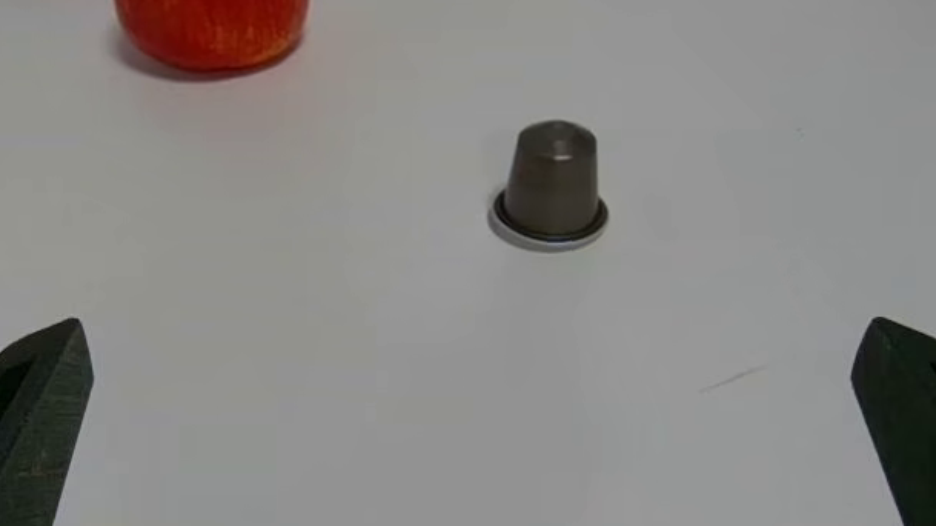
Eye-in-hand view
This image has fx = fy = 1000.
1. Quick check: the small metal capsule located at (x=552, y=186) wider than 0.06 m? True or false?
false
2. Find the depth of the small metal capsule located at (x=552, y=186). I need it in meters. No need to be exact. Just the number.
0.28
